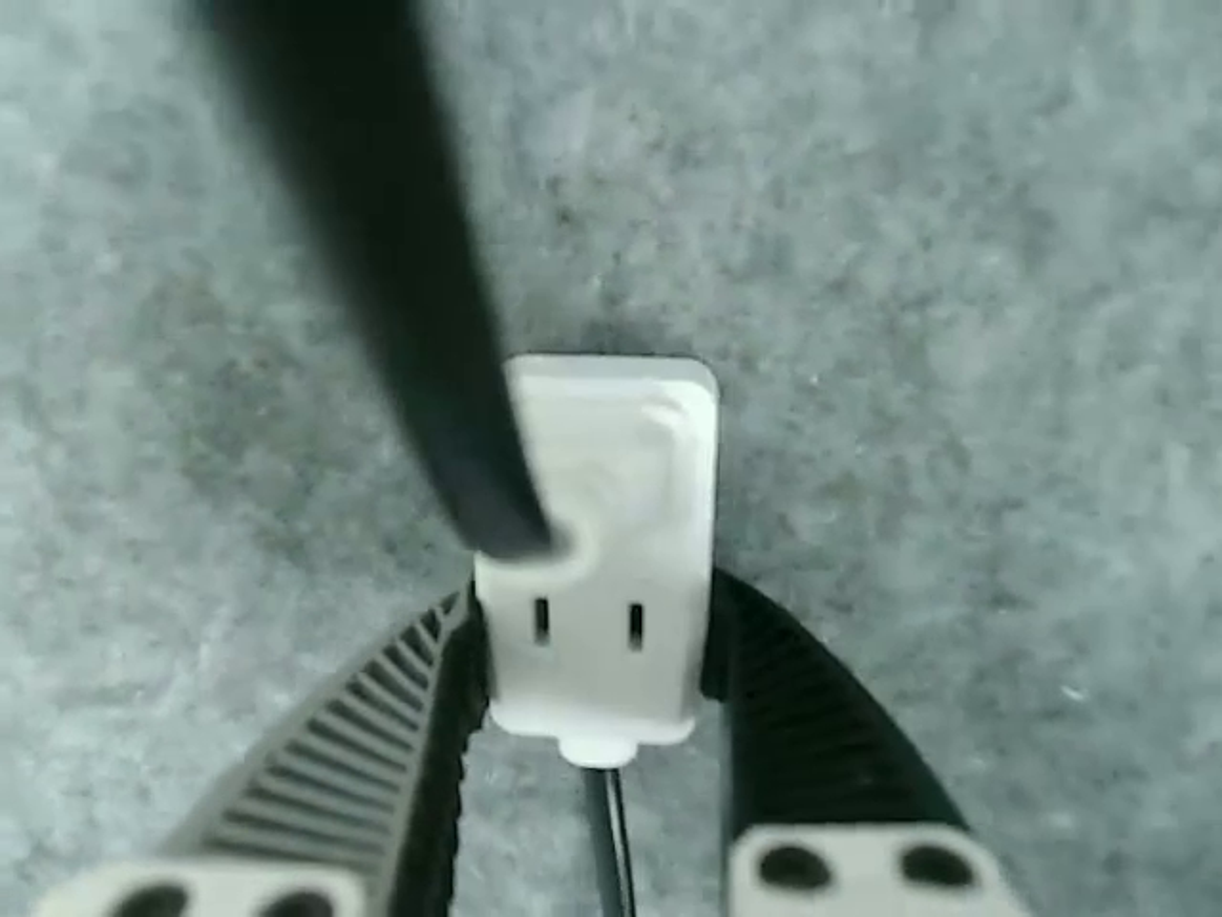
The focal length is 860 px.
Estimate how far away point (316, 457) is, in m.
0.123
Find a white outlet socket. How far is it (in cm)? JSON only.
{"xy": [596, 497], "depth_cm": 10.7}
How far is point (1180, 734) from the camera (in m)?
0.129
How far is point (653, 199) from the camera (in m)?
0.104
